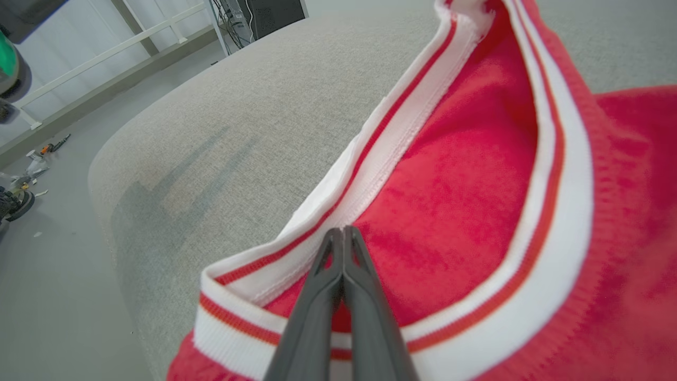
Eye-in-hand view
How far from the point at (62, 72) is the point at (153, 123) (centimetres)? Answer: About 187.5 cm.
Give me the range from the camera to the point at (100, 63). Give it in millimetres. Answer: About 1502 mm.
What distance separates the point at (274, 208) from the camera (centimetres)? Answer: About 15.7 cm.
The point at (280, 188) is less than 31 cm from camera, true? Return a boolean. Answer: True
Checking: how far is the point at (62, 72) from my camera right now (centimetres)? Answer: About 142.2 cm.
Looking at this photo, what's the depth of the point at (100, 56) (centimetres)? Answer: About 147.5 cm.
